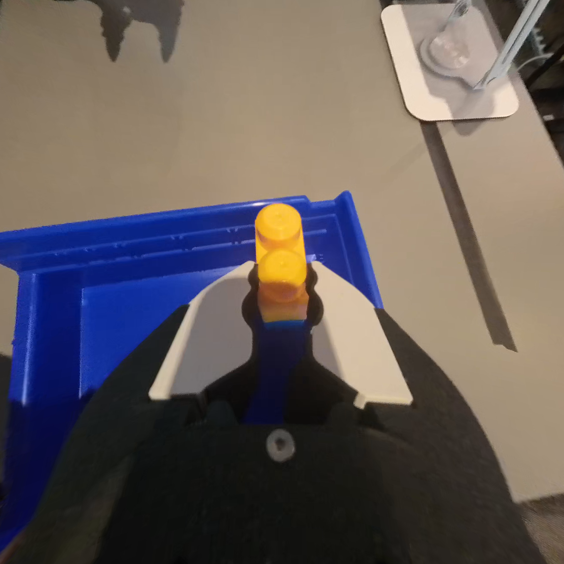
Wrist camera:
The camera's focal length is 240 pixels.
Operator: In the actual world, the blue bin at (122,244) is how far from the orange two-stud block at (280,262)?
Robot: 14.9 centimetres.
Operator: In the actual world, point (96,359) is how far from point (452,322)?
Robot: 38.5 centimetres.
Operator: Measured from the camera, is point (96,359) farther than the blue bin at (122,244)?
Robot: Yes.
